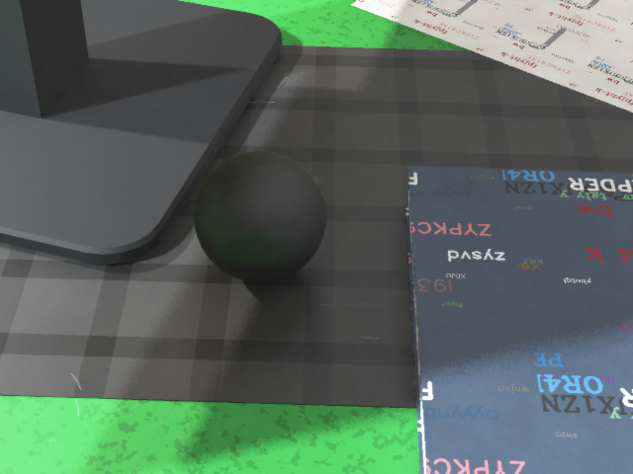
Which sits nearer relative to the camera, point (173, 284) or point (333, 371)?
point (333, 371)

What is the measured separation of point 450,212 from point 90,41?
0.243 meters

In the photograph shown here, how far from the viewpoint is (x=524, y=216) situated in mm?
469

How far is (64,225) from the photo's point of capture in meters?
0.473

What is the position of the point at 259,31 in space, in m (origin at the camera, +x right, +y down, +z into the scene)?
(-0.033, -0.118, 0.603)

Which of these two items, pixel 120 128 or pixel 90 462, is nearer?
pixel 90 462

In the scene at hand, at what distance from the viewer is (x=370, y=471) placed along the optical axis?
38.9 centimetres

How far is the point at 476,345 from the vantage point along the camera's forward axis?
1.346 ft

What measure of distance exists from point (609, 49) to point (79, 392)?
14.72 inches

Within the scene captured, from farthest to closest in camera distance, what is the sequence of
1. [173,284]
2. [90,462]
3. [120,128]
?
1. [120,128]
2. [173,284]
3. [90,462]

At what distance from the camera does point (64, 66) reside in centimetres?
54.6

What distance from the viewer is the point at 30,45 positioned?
1.665 feet

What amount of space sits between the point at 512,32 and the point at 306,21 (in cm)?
12.4

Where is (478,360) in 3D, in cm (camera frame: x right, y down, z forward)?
(6.2, 4.8, 40.4)

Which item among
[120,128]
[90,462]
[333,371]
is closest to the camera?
[90,462]

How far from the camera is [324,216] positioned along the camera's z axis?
0.446 meters

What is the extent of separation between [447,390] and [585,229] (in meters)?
0.116

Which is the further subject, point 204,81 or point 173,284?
point 204,81

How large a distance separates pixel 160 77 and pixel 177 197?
102 millimetres

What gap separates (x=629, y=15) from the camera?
64.5cm

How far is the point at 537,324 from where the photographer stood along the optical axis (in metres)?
0.419

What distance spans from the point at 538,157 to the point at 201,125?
0.172 metres

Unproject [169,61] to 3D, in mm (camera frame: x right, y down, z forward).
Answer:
(-81, -96, 576)
